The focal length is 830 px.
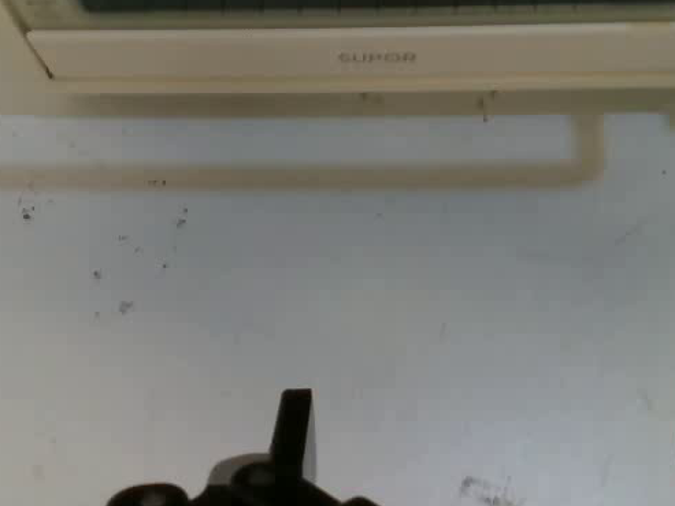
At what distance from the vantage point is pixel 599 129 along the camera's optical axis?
511mm

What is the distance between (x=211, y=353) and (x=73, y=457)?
90mm

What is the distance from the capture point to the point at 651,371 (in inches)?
17.76

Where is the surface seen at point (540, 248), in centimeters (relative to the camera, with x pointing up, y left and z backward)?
(0.3, -11.8, -48.1)

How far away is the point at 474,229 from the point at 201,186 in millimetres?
166

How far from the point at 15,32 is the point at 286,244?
18.3 centimetres

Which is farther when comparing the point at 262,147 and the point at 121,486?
the point at 262,147

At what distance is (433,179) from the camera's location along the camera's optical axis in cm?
50.1

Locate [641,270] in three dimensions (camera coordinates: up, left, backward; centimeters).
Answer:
(-1.0, -17.3, -47.4)

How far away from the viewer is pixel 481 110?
519 mm

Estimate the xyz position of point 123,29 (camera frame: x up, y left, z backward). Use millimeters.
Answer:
(117, 112, -440)

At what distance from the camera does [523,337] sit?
0.46 m

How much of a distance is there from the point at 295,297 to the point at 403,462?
111mm

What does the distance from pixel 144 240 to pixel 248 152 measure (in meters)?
0.08

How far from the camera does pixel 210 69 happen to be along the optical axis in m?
0.46

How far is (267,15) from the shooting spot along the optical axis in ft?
1.41

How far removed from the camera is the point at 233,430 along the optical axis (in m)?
0.45

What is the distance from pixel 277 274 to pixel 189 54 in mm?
131

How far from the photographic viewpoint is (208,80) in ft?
1.54
